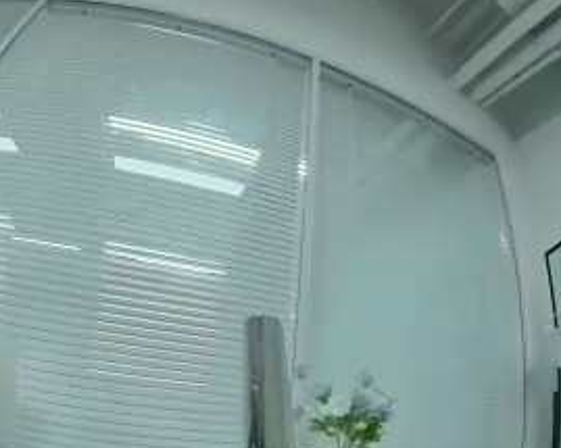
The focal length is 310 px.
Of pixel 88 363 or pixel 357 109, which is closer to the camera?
pixel 88 363

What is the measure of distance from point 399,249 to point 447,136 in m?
0.782

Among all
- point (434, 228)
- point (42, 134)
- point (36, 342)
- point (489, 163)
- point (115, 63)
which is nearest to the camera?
point (36, 342)

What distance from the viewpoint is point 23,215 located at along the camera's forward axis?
0.676m

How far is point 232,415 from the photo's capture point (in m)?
0.648

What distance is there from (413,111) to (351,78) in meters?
0.333

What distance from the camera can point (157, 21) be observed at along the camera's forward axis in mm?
1119

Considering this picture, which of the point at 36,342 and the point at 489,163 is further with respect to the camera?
the point at 489,163

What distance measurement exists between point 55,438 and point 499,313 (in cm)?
155.7

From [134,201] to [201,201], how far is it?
0.178 m

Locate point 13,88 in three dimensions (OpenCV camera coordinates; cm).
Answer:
(-82.7, -47.7, 81.4)

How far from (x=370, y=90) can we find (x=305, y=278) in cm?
94.3

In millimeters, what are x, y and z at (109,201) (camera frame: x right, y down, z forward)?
(-442, -74, 770)

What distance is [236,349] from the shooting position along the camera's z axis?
721 mm

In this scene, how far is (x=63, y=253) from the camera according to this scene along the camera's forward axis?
67.4cm

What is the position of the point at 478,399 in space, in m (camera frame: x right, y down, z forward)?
(0.741, 0.602, 0.928)

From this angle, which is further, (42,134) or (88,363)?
(42,134)

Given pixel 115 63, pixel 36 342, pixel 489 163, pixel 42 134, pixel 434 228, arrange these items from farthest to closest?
pixel 489 163 > pixel 434 228 > pixel 115 63 > pixel 42 134 > pixel 36 342

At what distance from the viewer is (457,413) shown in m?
0.870

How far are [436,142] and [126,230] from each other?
53.04 inches

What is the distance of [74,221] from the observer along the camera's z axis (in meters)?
0.715

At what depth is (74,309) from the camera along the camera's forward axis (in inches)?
24.77

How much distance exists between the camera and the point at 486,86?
1588 mm
